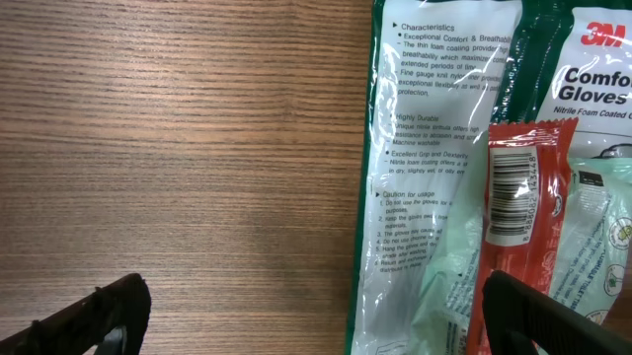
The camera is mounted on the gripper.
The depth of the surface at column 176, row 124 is 14.1 cm.
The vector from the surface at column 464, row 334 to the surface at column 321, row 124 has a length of 11.1 cm.
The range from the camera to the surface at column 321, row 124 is 14.3 cm.
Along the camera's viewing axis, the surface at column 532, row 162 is 9.9 cm out.
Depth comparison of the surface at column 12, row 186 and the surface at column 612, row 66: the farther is the surface at column 12, row 186.
